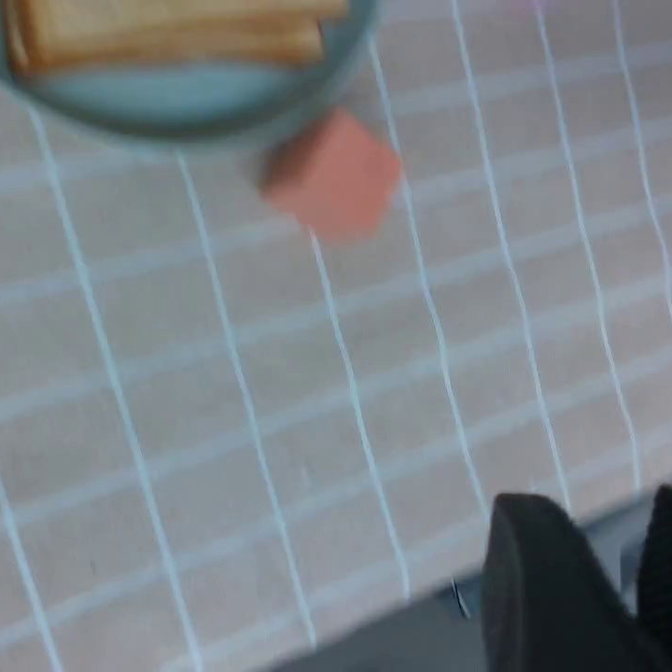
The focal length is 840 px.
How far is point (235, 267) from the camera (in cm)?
32.6
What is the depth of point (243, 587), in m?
0.329
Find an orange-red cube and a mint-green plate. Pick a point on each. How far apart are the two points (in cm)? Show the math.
Orange-red cube: at (335, 169), depth ≈ 30.7 cm
Mint-green plate: at (199, 104), depth ≈ 31.8 cm
Difference across the image ≈ 5.7 cm
Depth difference = 31.8 - 30.7 = 1.1 cm
Straight-line distance = sqrt(difference across the image^2 + depth difference^2) = sqrt(5.7^2 + 1.1^2) = 5.8 cm
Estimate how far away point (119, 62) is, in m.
0.292
